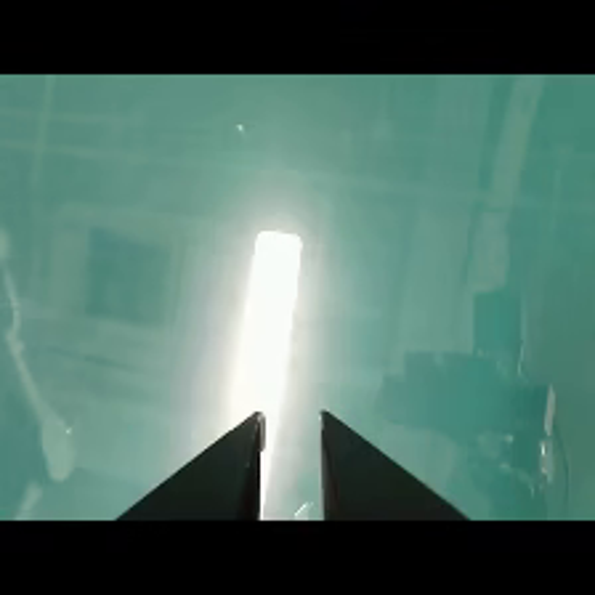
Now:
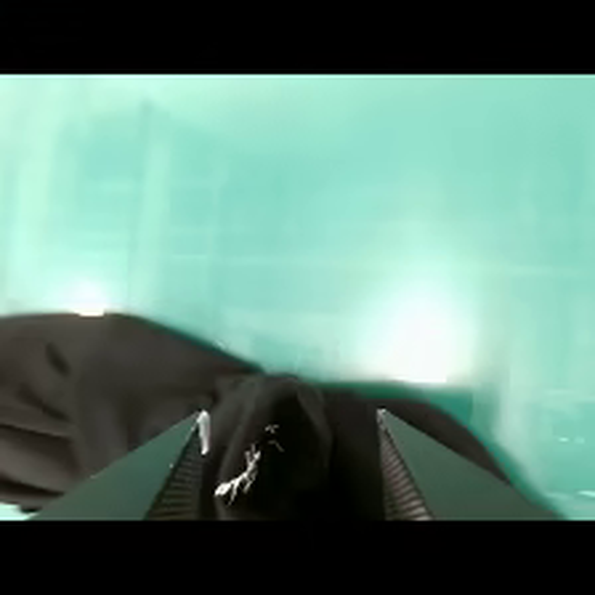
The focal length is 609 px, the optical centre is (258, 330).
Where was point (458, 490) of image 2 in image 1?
on the gripper
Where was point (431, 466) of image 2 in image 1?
on the gripper
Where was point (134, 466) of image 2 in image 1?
on the gripper
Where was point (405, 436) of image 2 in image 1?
on the gripper
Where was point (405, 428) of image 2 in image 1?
on the gripper
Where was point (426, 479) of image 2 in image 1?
on the gripper
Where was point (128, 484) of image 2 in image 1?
on the gripper
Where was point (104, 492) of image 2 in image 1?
on the gripper
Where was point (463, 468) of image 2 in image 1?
on the gripper
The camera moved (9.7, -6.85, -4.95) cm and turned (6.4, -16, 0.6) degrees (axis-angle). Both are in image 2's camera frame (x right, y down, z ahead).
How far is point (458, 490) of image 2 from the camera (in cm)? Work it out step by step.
In image 1: it moves with the camera, so can't triangulate
Depth ≈ 11.4 cm
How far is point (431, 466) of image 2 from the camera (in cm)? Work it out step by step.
In image 1: it moves with the camera, so can't triangulate
Depth ≈ 12.6 cm
